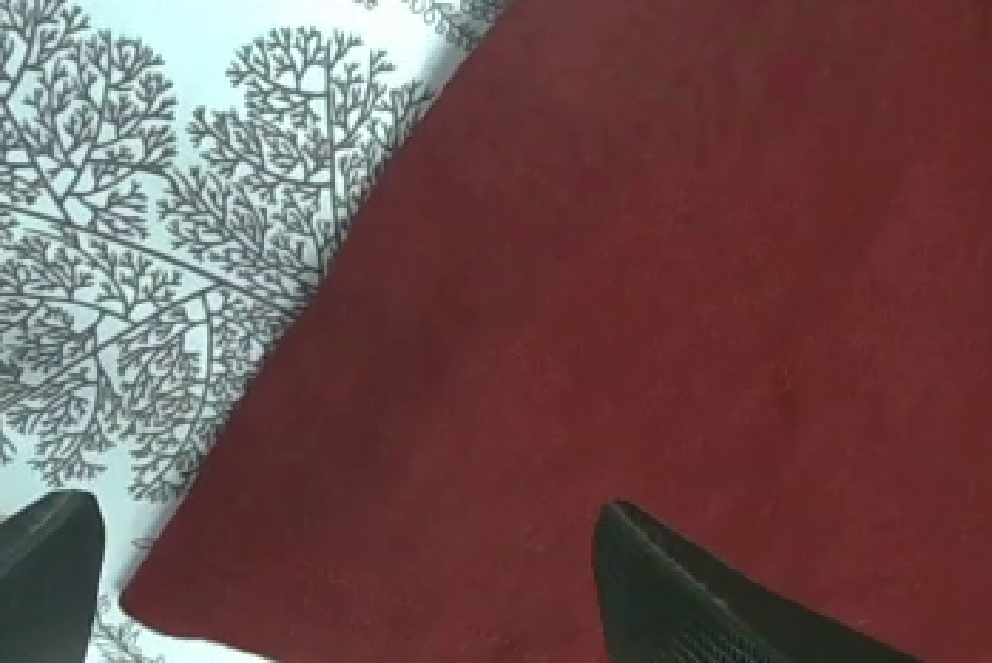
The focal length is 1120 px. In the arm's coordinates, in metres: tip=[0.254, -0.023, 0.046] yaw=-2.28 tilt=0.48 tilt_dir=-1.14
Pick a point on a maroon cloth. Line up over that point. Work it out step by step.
Maroon cloth: at (834, 229)
Where the gripper would land: (295, 415)
Error right in the picture ~ 0.087 m
Error up in the picture ~ 0.027 m
Picture right, in the arm's axes = (cos(yaw), sin(yaw)) = (cos(-2.28), sin(-2.28)) = (-0.651, -0.759)
Picture up, in the arm's axes = (-sin(yaw), cos(yaw)) = (0.759, -0.651)
Move = error right * picture right + error up * picture up = 0.087 * (-0.651, -0.759) + 0.027 * (0.759, -0.651) = (-0.036, -0.084) m
New position = tip + move = (0.254, -0.023) + (-0.036, -0.084) = (0.218, -0.107) m
Length of the move = sqrt((-0.036)**2 + (-0.084)**2) = 0.091 m
Lined up before moving (within 0.02 m)? 0.091 >= 0.02, so no
